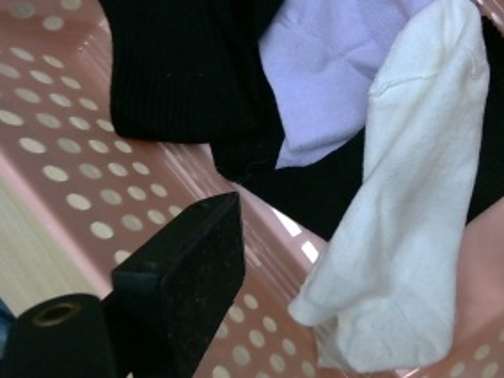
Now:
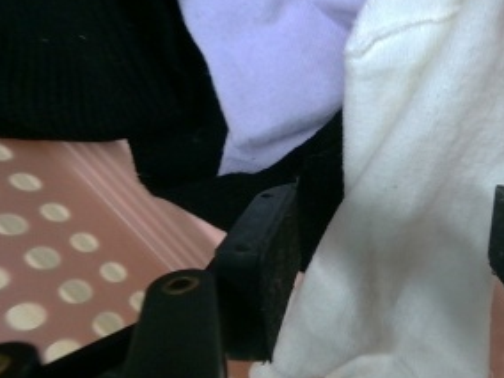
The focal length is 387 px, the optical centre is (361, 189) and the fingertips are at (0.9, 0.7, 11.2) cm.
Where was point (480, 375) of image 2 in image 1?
[448, 313]
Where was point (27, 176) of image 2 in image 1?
[141, 164]
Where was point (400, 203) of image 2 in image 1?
[399, 186]
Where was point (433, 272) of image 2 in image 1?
[419, 237]
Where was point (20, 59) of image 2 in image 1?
[151, 86]
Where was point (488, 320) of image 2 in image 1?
[455, 273]
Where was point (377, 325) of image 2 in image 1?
[379, 272]
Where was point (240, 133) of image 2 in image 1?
[294, 141]
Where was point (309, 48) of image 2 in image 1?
[344, 89]
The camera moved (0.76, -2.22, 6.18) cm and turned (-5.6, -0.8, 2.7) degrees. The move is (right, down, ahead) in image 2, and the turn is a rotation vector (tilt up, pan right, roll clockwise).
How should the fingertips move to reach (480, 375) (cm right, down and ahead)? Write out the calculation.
Match in image 1: (448, 313)
Lens distortion: small
Without the rotation = (448, 313) rotated by (5.6, 0.8, -2.7) degrees = (456, 269)
Shift in y = 269 − 375 = -106 px
Pixels from centre = 269 − 189 = 80 px
Depth = (focal length × move down − pixels from centre × move ahead) ÷ shift = (387 × (-2.22) − 80 × 6.18) ÷ (-106) = (-859.14 − 494.4) ÷ (-106) = -1353.54 ÷ (-106) = 12.8 cm
Right of the camera = (x − centre x) × depth ÷ focal length = (480 − 361) × 12.8 ÷ 387 = 3.9 cm
Down from the camera = (y − centre y) × depth ÷ focal length = (375 − 189) × 12.8 ÷ 387 = 6.2 cm
From the fingertips = (right, down, depth) − fingertips = (3.9, 6.2, 12.8) − (0.9, 0.7, 11.2) = (3.0, 5.5, 1.6) cm
Would the fingertips close on that exact spot? no
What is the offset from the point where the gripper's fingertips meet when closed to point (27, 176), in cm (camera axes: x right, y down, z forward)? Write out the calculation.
Match in image 1: (141, 164)
Lens distortion: small
Without the rotation = (141, 164) rotated by (5.6, 0.8, -2.7) degrees = (144, 136)
Shift in x = 144 − 27 = 117 px
Pixels from centre = 144 − 361 = -217 px
Depth = (focal length × move right − pixels from centre × move ahead) ÷ shift = (387 × 0.76 − (-217) × 6.18) ÷ 117 = (294.12 − (-1341.06)) ÷ 117 = 1635.18 ÷ 117 = 14.0 cm
Right of the camera = (x − centre x) × depth ÷ focal length = (27 − 361) × 14.0 ÷ 387 = -12.1 cm
Down from the camera = (y − centre y) × depth ÷ focal length = (176 − 189) × 14.0 ÷ 387 = -0.5 cm
From the fingertips = (right, down, depth) − fingertips = (-12.1, -0.5, 14.0) − (0.9, 0.7, 11.2) = (-13.0, -1.2, 2.8) cm
Would the fingertips close on that exact spot? no
